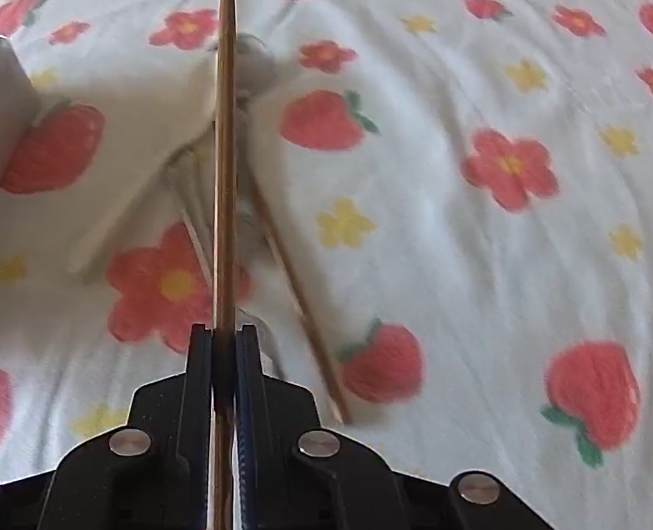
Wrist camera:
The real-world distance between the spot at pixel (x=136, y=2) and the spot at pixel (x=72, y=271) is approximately 0.258m.
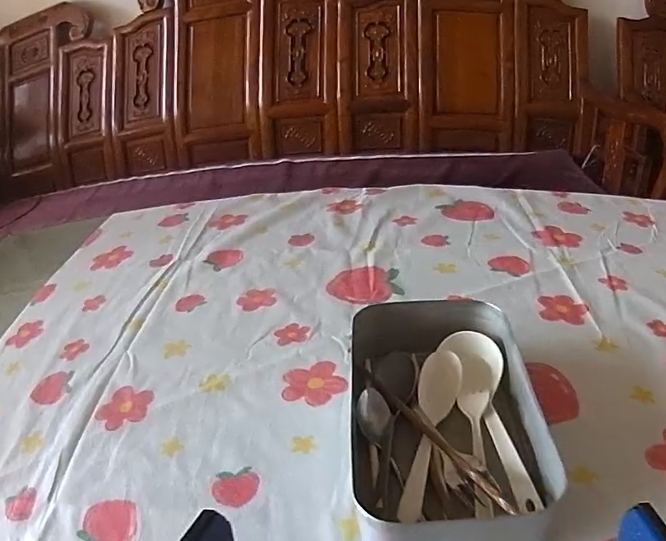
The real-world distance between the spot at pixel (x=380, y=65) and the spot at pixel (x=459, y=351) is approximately 1.145m.
